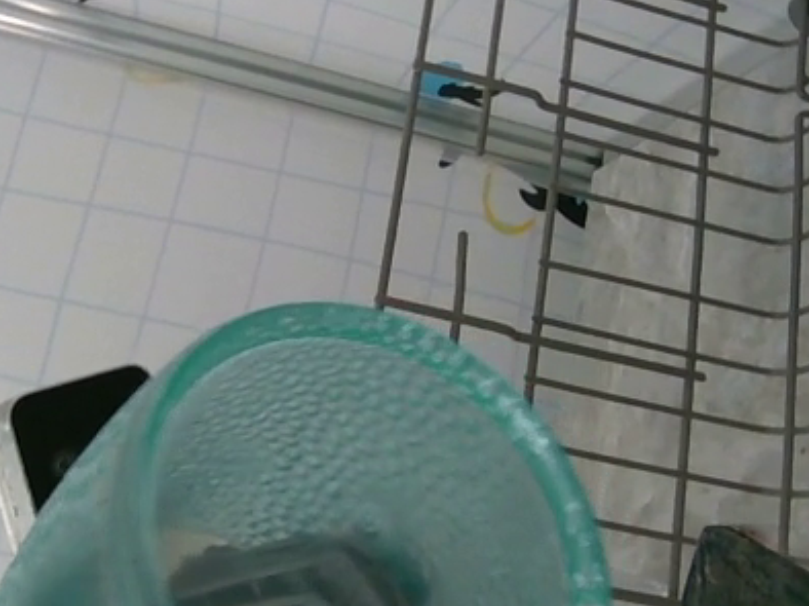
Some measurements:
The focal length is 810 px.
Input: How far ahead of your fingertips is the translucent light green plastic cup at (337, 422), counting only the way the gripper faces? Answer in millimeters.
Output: 11 mm.
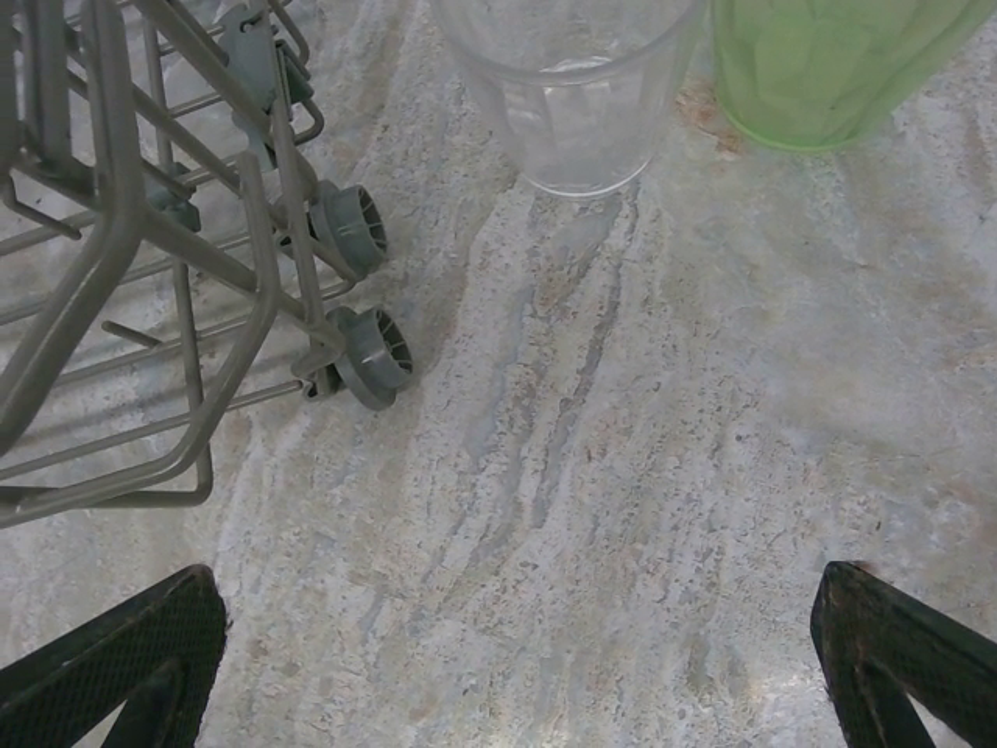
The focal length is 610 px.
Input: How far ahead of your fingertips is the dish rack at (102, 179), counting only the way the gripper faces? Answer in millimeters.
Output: 17 mm.
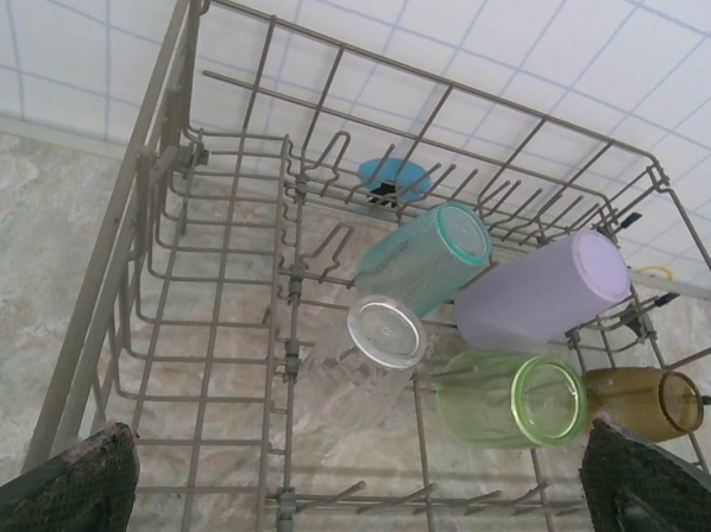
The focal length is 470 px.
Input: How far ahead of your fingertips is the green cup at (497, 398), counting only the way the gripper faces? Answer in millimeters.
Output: 182 mm.
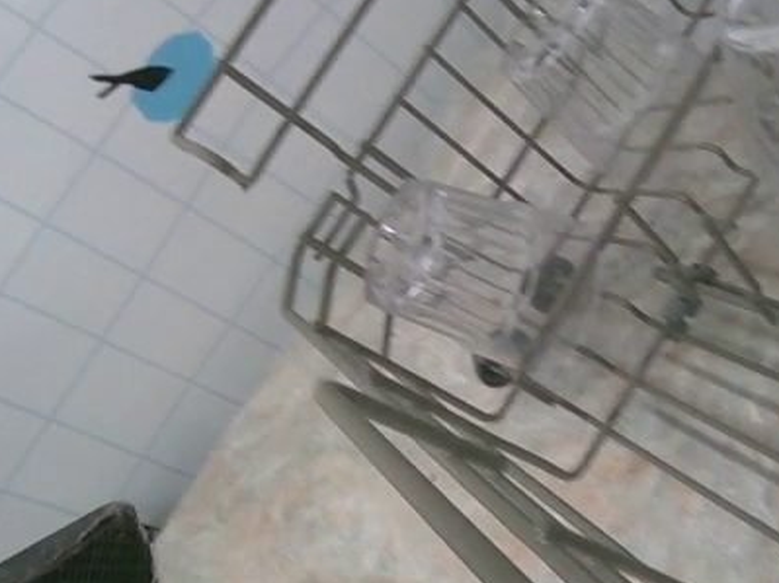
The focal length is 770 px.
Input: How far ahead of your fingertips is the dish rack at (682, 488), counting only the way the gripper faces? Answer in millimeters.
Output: 199 mm.
